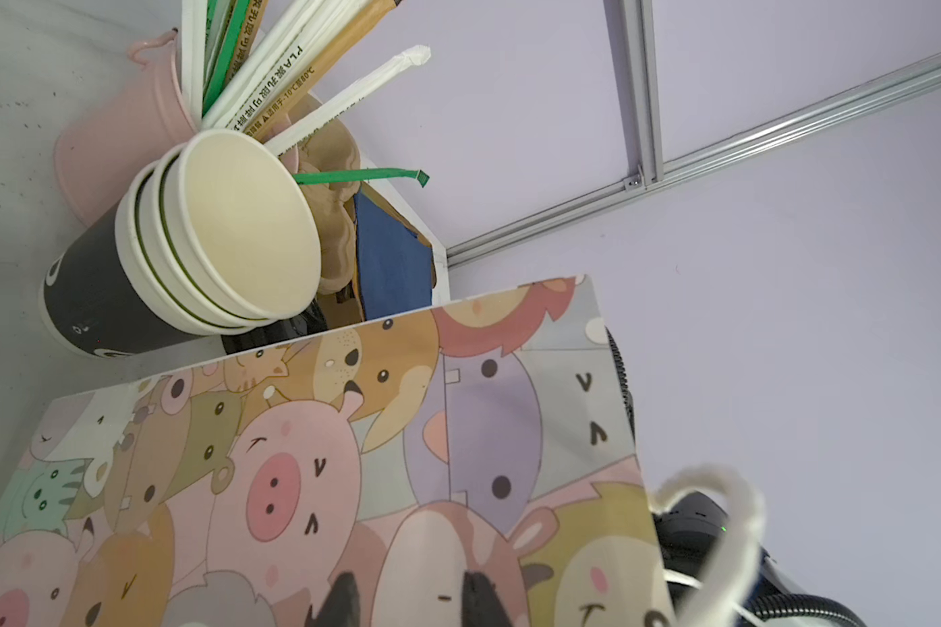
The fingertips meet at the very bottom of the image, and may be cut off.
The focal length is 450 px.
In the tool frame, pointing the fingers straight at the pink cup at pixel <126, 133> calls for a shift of 162 mm left and 72 mm up.
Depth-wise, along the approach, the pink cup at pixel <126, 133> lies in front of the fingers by 212 mm.
